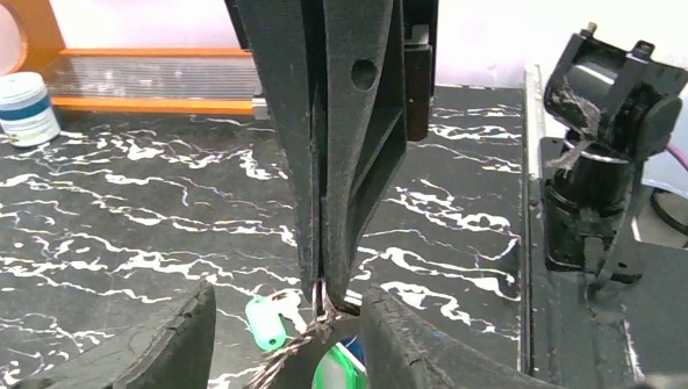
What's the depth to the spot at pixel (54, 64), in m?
0.736
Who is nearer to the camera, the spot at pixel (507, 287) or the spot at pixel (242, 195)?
spot at pixel (507, 287)
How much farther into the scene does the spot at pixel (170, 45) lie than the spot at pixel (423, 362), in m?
0.664
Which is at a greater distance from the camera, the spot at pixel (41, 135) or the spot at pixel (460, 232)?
spot at pixel (41, 135)
